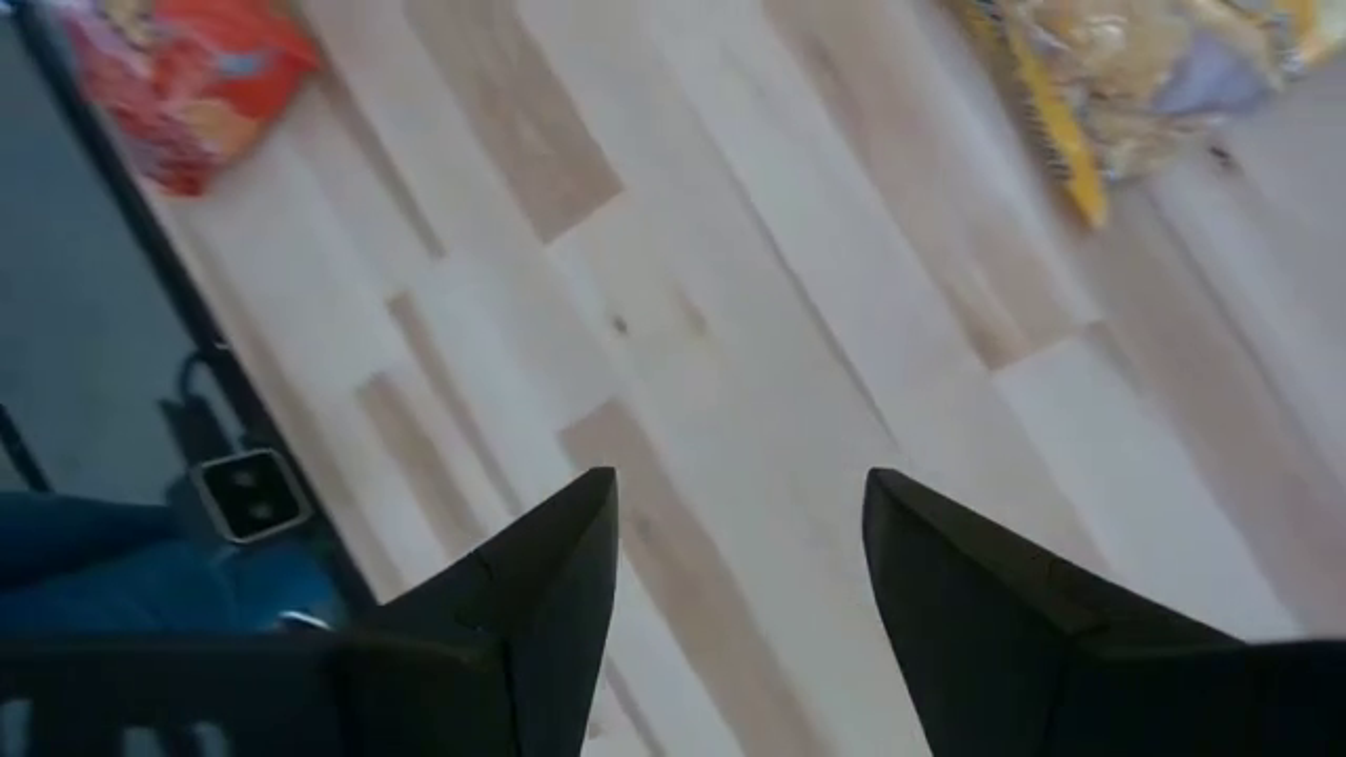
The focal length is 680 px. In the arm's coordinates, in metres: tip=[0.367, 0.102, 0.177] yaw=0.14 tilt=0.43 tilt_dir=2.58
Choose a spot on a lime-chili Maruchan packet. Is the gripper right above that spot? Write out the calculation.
Lime-chili Maruchan packet: at (1128, 72)
Spot straight below the gripper: (852, 391)
Offset right in the picture ≈ 0.086 m
Offset up in the picture ≈ 0.107 m
Picture right, in the arm's axes = (cos(yaw), sin(yaw)) = (cos(0.14), sin(0.14)) = (0.990, 0.140)
Picture up, in the arm's axes = (-sin(yaw), cos(yaw)) = (-0.140, 0.990)
Move = offset right × picture right + offset up × picture up = 0.086 × (0.990, 0.140) + 0.107 × (-0.140, 0.990) = (0.070, 0.118) m
Goal = tip + move = (0.367, 0.102) + (0.070, 0.118) = (0.437, 0.220) m
Length of the move = √(0.070² + 0.118²) = 0.137 m
Lined up (within 0.02 m)? 0.137 ≥ 0.02, so no
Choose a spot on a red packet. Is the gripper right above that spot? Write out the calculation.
Red packet: at (194, 66)
Spot straight below the gripper: (852, 391)
Offset right in the picture ≈ -0.287 m
Offset up in the picture ≈ 0.142 m
Picture right, in the arm's axes = (cos(yaw), sin(yaw)) = (cos(0.14), sin(0.14)) = (0.990, 0.140)
Picture up, in the arm's axes = (-sin(yaw), cos(yaw)) = (-0.140, 0.990)
Move = offset right × picture right + offset up × picture up = -0.287 × (0.990, 0.140) + 0.142 × (-0.140, 0.990) = (-0.304, 0.100) m
Goal = tip + move = (0.367, 0.102) + (-0.304, 0.100) = (0.063, 0.202) m
Length of the move = √((-0.304)² + 0.100²) = 0.320 m
Lined up (within 0.02 m)? 0.320 ≥ 0.02, so no
